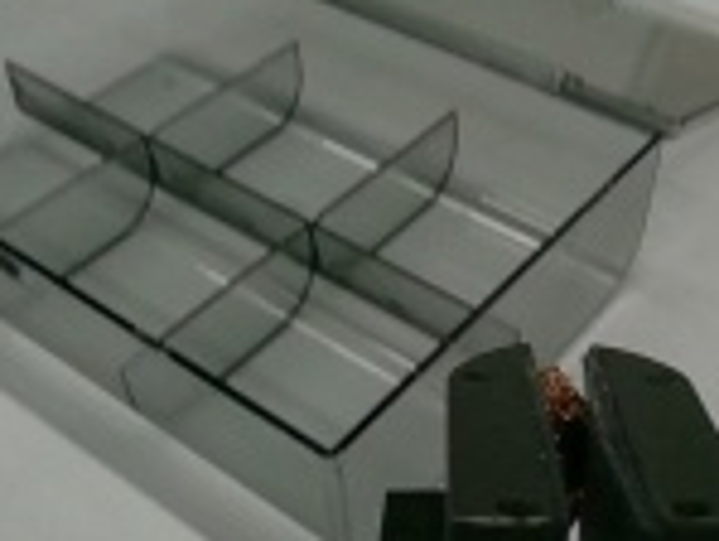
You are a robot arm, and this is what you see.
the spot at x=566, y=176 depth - 0.287 m
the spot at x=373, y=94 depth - 0.316 m
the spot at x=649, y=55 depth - 0.347 m
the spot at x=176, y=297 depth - 0.276 m
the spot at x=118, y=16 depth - 0.340 m
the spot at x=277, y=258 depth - 0.254 m
